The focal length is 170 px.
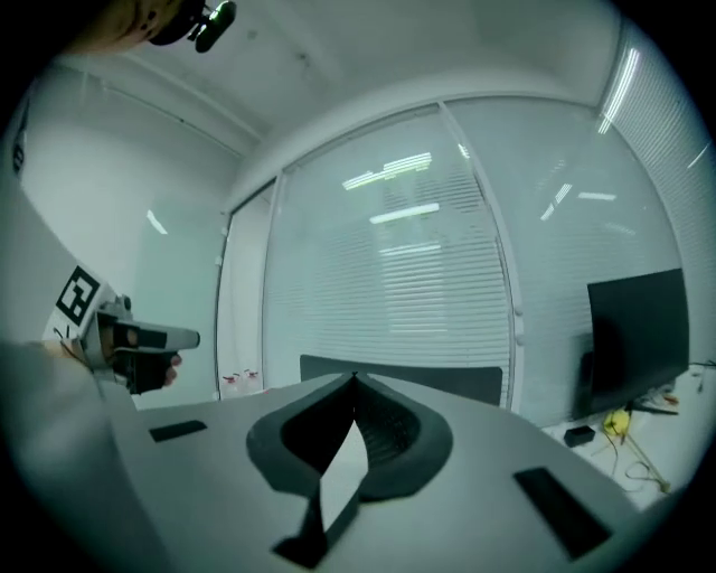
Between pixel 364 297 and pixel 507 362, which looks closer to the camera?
pixel 507 362

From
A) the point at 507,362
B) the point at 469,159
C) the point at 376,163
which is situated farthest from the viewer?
the point at 376,163

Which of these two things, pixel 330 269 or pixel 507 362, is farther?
pixel 330 269

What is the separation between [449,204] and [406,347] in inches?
22.38

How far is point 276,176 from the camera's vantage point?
3.779ft

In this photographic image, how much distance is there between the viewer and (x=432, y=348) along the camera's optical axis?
532 millimetres

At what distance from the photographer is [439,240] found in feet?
1.89

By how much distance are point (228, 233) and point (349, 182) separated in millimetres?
1524

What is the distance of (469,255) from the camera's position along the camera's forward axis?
520 mm

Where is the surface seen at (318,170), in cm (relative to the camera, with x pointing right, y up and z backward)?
(-25.5, 76.4, -94.7)

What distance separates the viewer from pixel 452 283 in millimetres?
536

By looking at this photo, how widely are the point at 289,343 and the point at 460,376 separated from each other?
30.78 inches

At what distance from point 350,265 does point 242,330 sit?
71.25 inches

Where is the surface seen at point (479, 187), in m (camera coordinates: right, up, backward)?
(0.476, 0.398, -0.520)

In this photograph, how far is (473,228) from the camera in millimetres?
521

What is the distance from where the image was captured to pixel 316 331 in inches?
29.99

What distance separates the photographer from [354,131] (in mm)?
854

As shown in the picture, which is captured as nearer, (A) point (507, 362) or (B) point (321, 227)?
(A) point (507, 362)

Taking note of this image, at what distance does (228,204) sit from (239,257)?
2.230ft

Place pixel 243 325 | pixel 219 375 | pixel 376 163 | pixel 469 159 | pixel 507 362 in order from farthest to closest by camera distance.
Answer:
1. pixel 243 325
2. pixel 219 375
3. pixel 376 163
4. pixel 469 159
5. pixel 507 362

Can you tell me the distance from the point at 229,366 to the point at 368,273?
190.7 cm

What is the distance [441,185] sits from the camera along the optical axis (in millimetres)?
592

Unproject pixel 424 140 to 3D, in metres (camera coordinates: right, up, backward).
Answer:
(0.332, 0.739, -0.648)
